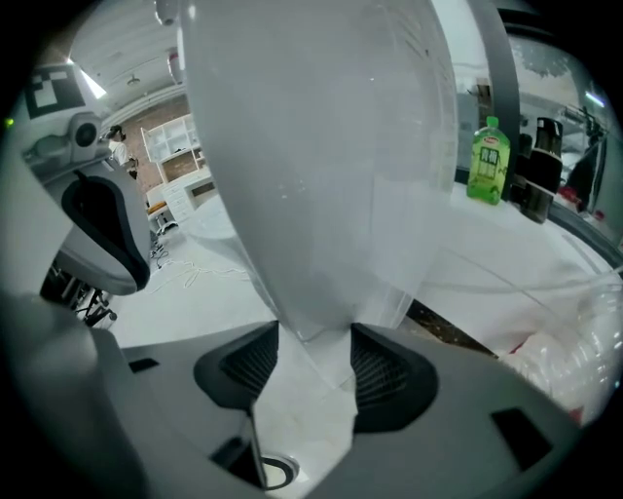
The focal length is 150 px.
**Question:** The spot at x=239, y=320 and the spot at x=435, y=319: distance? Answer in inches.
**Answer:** Around 27.4 inches, point to point.

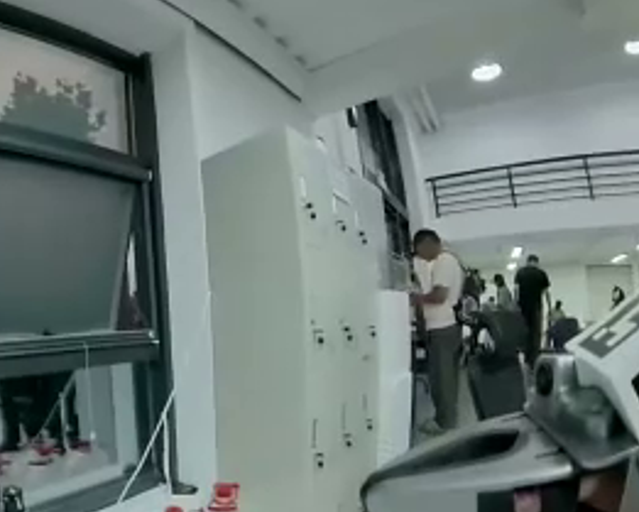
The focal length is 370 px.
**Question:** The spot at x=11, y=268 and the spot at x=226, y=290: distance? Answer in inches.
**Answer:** Around 33.3 inches, point to point.

